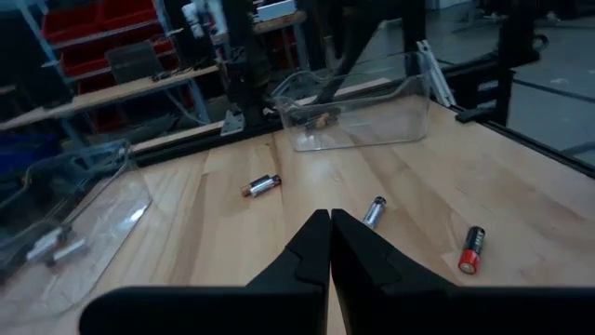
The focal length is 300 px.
Operator: Camera-wise, the point at <68, 233> or the point at <85, 61>, which is closer?
Robot: The point at <68, 233>
Operator: Camera-wise, the point at <240, 23> or the point at <165, 90>, which is closer?
Robot: The point at <240, 23>
Operator: Camera-wise, the point at <574, 221> or the point at <514, 187>, which is closer?
Robot: The point at <574, 221>
Operator: How far does the point at <135, 35> lie from the point of view of this shot (cm)?
Robot: 314.4cm
Operator: how far is it the point at <574, 221> to the point at <514, 187>
Measure in cm.
Robot: 6.6cm
Operator: How far from the point at <165, 90> is the point at <135, 35> (cm)?
Robot: 81.5cm
